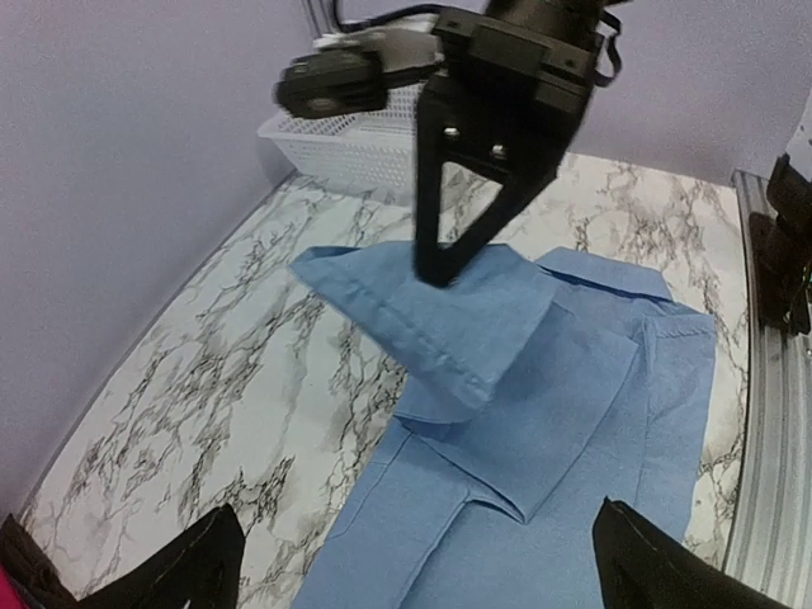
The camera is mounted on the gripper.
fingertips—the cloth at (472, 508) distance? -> 230 mm.
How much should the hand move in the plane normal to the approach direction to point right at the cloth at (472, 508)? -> Right: 43 mm and down: 171 mm.
